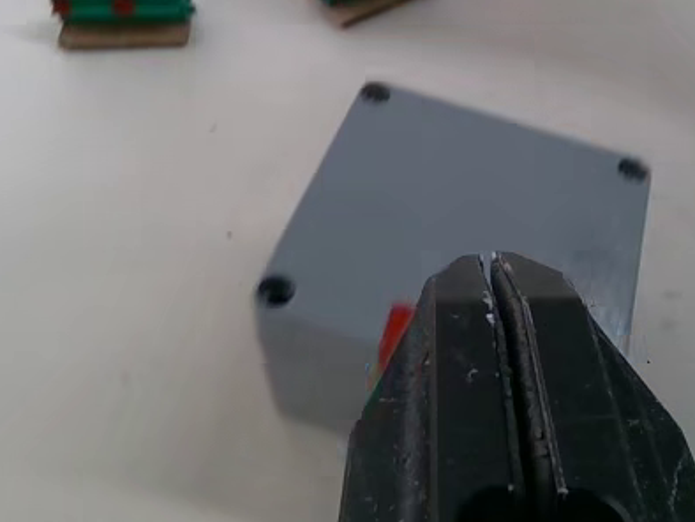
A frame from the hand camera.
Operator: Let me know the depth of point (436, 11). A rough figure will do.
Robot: Roughly 28cm.
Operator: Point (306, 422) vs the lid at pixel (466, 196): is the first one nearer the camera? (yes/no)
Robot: No.
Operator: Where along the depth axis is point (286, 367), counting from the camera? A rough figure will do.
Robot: Roughly 16cm.
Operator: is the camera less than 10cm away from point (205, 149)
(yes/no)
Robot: No.
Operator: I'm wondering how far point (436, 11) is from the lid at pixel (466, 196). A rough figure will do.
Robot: Roughly 16cm.
